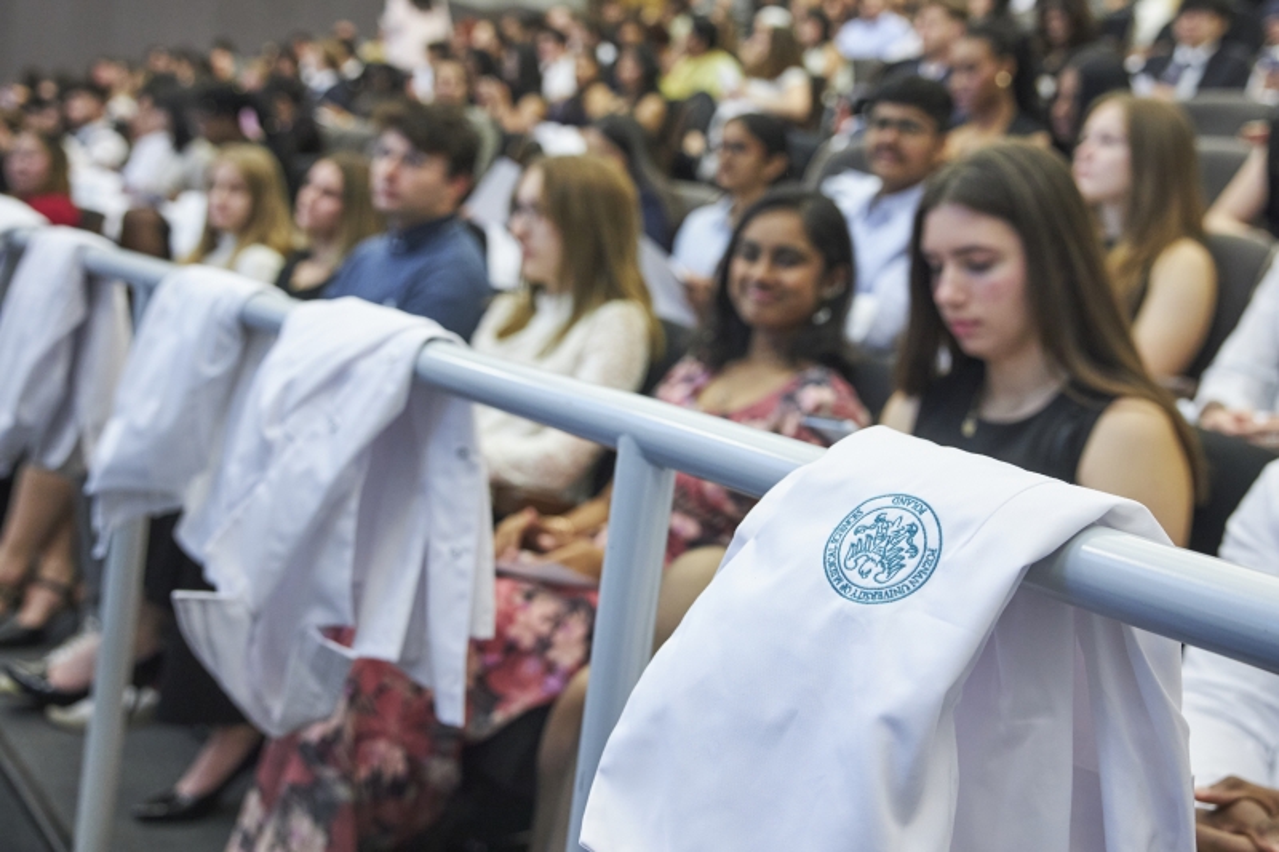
**Question:** Is the breadth of the embroidered blue seal smaller than 0.2 feet? Reply YES or NO.
**Answer:** NO.

**Question:** Order the black flat shoe at (x=191, y=803) and the embroidered blue seal by distance to the camera: which is closest? Tell me briefly.
**Answer:** Looks like the embroidered blue seal.

**Question:** Would the railing post at (x=622, y=608) go between two walls 0.3 feet apart? Reply YES or NO.
**Answer:** YES.

